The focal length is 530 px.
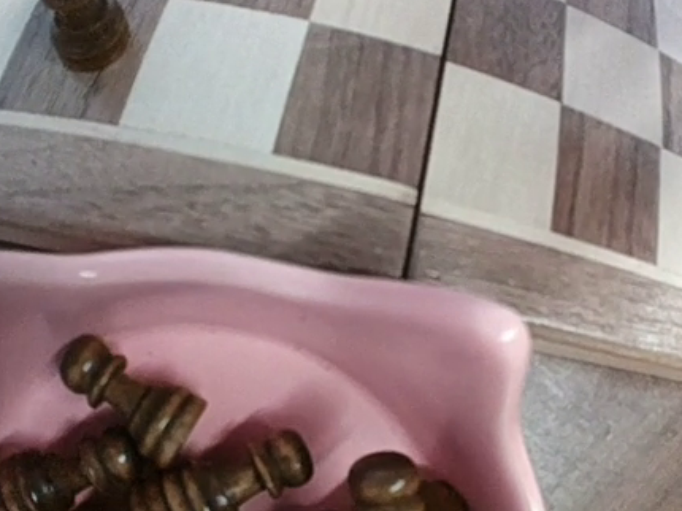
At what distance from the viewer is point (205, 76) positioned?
0.318ft

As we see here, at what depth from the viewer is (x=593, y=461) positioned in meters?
0.119

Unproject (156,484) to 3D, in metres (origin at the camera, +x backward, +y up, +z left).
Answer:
(-0.085, -0.039, 0.034)

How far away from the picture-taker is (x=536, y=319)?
98mm

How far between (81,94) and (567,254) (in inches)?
3.98

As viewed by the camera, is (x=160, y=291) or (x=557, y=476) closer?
(x=160, y=291)

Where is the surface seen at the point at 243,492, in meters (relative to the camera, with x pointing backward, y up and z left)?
(-0.088, -0.042, 0.018)

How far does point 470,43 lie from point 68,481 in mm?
118

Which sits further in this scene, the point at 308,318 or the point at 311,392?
the point at 311,392

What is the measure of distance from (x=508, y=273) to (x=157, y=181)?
2.65 inches

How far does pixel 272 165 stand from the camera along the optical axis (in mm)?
95

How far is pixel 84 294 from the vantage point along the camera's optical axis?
0.240 ft

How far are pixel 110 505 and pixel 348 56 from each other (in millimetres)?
96

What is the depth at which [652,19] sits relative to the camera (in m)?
0.120

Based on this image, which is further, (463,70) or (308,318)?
(463,70)

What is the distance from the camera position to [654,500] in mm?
120

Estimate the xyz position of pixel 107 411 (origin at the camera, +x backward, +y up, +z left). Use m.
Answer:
(-0.095, -0.029, 0.046)

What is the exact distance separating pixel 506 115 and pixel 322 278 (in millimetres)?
58

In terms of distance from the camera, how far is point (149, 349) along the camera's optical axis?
0.099 m

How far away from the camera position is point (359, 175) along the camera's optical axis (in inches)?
3.83

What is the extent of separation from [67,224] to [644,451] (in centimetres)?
14.9
